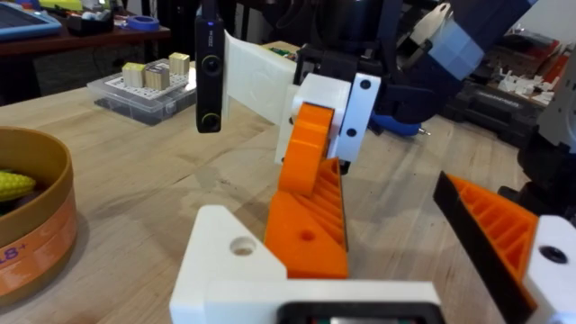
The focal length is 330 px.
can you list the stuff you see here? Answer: there's a robot arm with orange and white gripper parts, a wooden table, a round orange-brown tub with something yellow in it, and a clear plastic box with small blocks on top.
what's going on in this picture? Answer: a robot's wrist camera looks over a wooden table in a cluttered workspace, with another black and white robot arm with orange gripper fingers close in front of it.
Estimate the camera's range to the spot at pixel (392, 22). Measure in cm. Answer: 25.5 centimeters
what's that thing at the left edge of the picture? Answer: it's a round orange-brown tub with something yellow and bumpy inside.
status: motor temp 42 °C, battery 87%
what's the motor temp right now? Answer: the motor temp is 42 °C.
